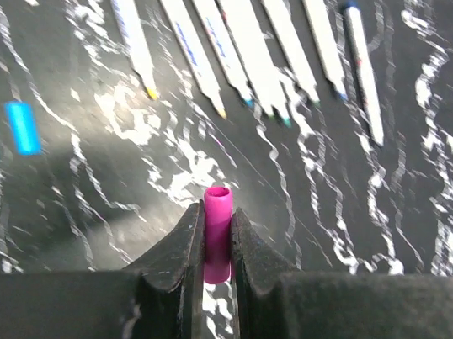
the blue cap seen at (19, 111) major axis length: 3.2cm
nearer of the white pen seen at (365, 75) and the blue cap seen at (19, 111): The blue cap
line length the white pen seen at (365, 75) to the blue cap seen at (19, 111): 27.2cm
